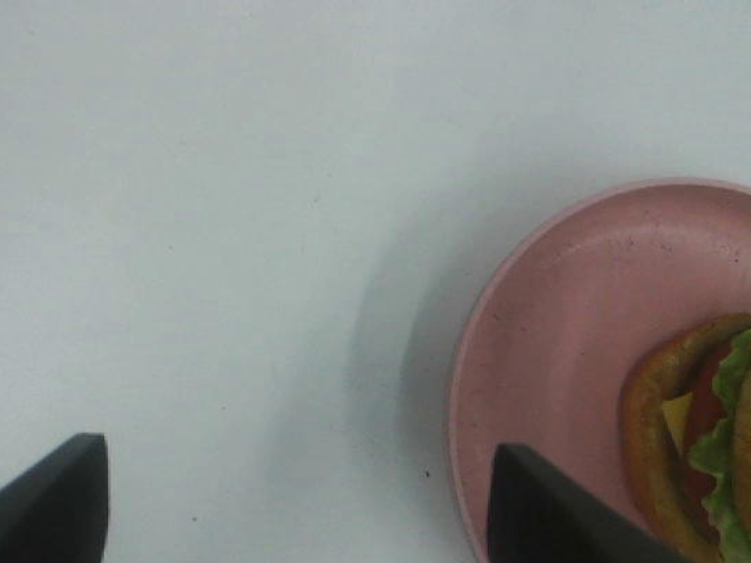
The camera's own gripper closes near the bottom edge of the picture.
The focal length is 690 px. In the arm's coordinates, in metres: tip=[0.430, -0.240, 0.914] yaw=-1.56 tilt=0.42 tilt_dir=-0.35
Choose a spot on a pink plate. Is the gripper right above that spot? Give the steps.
Pink plate: at (545, 348)
Going straight down, the gripper lands at: (247, 413)
Offset right in the picture ≈ 0.116 m
Offset up in the picture ≈ 0.027 m
Picture right, in the arm's axes = (cos(yaw), sin(yaw)) = (cos(-1.56), sin(-1.56)) = (0.011, -1.000)
Picture up, in the arm's axes = (-sin(yaw), cos(yaw)) = (1.000, 0.011)
Move = offset right * picture right + offset up * picture up = 0.116 * (0.011, -1.000) + 0.027 * (1.000, 0.011) = (0.028, -0.116) m
New position = tip + move = (0.430, -0.240) + (0.028, -0.116) = (0.458, -0.356) m
Distance to move = sqrt(0.028^2 + (-0.116)^2) = 0.119 m
Lined up (within 0.02 m)? 0.119 >= 0.02, so no
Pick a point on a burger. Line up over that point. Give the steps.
Burger: at (696, 444)
Going straight down, the gripper lands at: (247, 413)
Offset right in the picture ≈ 0.136 m
Offset up in the picture ≈ -0.002 m
Picture right, in the arm's axes = (cos(yaw), sin(yaw)) = (cos(-1.56), sin(-1.56)) = (0.011, -1.000)
Picture up, in the arm's axes = (-sin(yaw), cos(yaw)) = (1.000, 0.011)
Move = offset right * picture right + offset up * picture up = 0.136 * (0.011, -1.000) + (-0.002) * (1.000, 0.011) = (-0.001, -0.136) m
New position = tip + move = (0.430, -0.240) + (-0.001, -0.136) = (0.429, -0.376) m
Distance to move = sqrt((-0.001)^2 + (-0.136)^2) = 0.136 m
Lined up already (within 0.02 m)? 0.136 >= 0.02, so no
